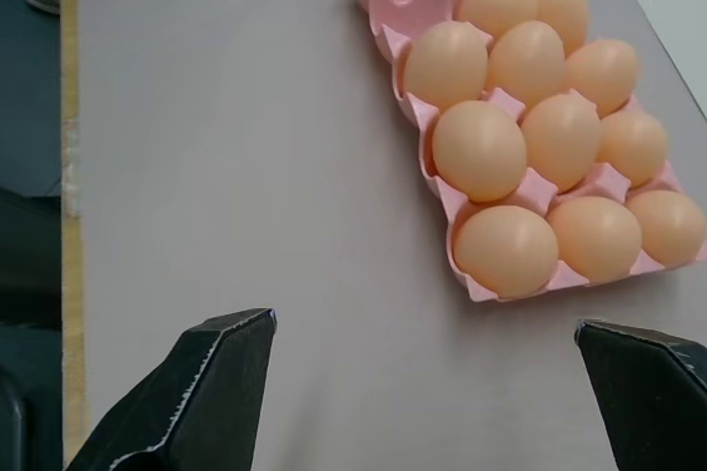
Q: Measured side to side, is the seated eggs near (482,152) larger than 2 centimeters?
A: yes
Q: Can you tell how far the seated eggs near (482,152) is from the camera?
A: Around 21.0 centimeters.
